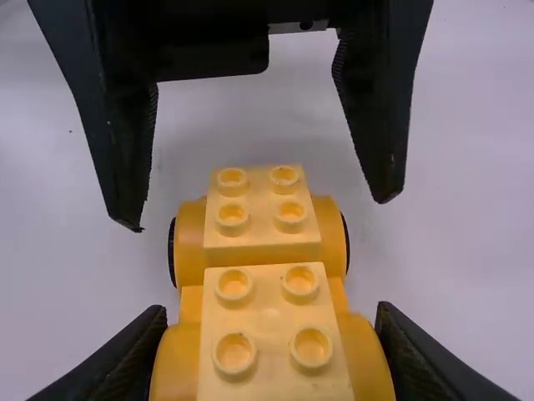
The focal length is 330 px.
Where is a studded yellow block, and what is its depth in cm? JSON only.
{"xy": [271, 346], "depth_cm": 6.8}
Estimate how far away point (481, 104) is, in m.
0.222
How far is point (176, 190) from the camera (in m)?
0.158
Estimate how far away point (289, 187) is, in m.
0.098
